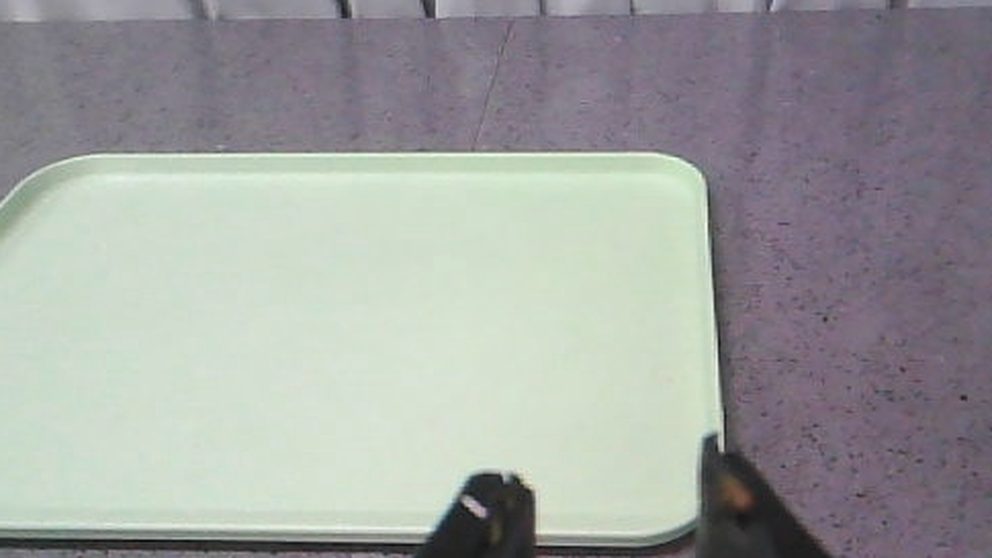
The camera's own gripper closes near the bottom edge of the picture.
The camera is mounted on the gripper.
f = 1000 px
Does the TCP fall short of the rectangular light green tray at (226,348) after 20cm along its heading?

yes

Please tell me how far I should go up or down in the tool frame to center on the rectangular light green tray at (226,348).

down 12.3cm

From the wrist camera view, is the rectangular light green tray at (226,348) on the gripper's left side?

yes

